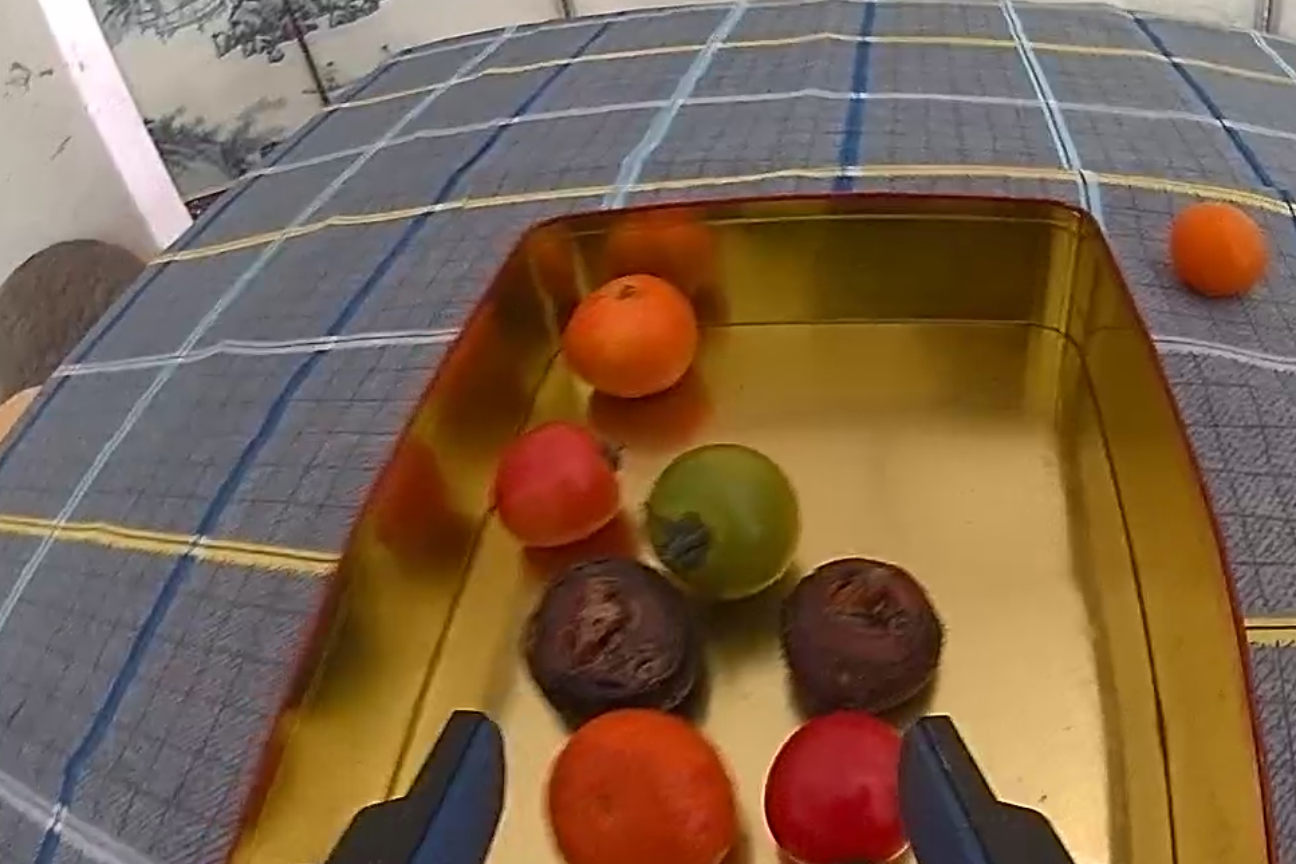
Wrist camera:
In this image, is the green fruit at x=719, y=516 narrower than 1.4 centimeters? Write 1 for yes and 0 for no.
=> 0
is the red tomato-like fruit at x=555, y=492 thinner than 5 centimeters across
Write 1 for yes and 0 for no.
=> 1
distance the red tomato-like fruit at x=555, y=492 and the green fruit at x=719, y=516
=> 4.6 centimeters
